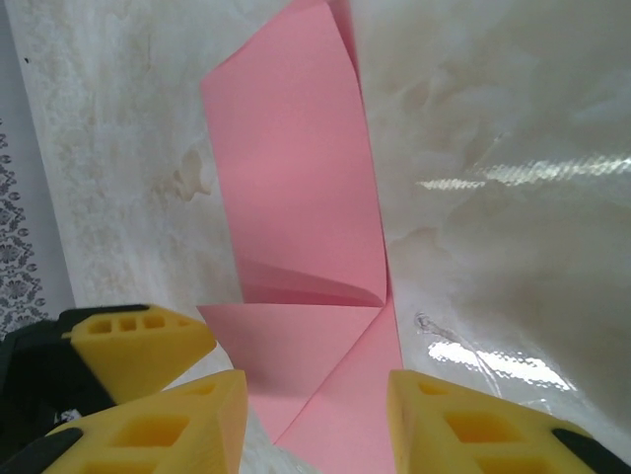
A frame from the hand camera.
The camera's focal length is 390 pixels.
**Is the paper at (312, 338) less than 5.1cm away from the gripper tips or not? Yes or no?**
no

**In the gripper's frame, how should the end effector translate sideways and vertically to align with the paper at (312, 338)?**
0.2cm to the left and 3.6cm down

